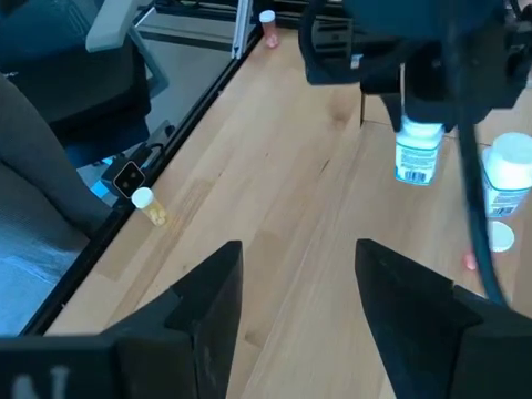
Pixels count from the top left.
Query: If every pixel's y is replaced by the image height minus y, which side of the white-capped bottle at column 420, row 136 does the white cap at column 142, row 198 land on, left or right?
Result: left
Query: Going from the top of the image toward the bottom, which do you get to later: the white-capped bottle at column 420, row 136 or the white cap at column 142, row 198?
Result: the white cap
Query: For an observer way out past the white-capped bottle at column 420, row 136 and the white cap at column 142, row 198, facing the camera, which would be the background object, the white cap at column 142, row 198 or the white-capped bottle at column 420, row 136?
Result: the white-capped bottle
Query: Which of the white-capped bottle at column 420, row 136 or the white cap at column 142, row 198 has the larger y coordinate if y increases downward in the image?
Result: the white cap
